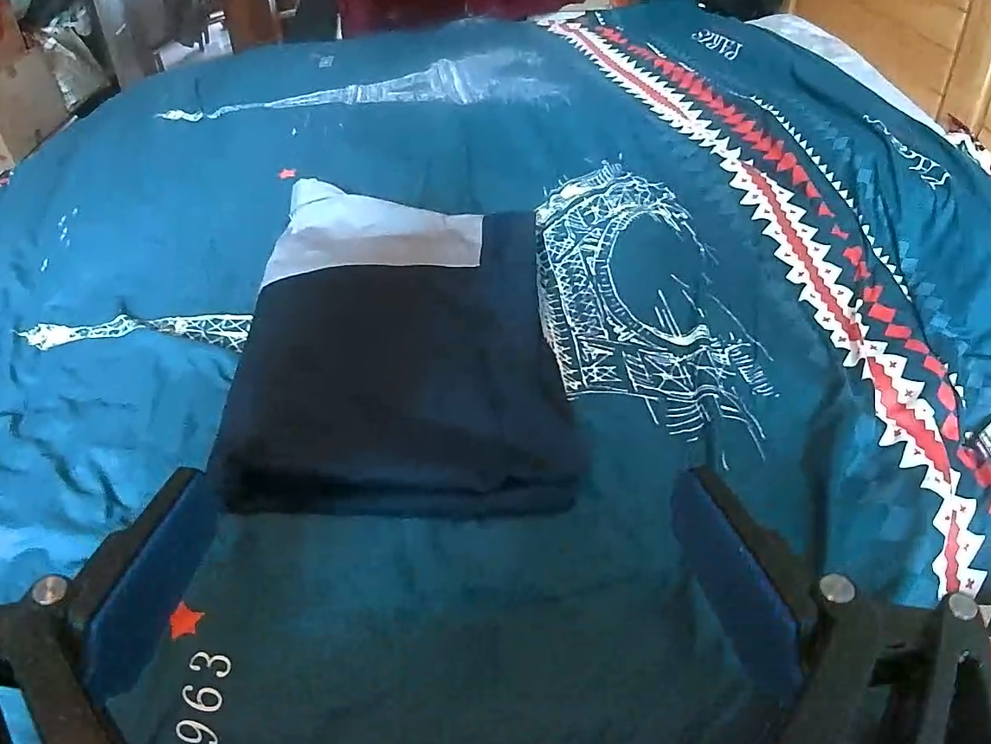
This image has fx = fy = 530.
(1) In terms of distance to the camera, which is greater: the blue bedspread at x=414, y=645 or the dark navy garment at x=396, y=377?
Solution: The dark navy garment, I'd say.
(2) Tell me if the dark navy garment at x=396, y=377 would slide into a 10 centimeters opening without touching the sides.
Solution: No.
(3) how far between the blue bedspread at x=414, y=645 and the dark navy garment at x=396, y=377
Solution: 18.4 centimeters or so.
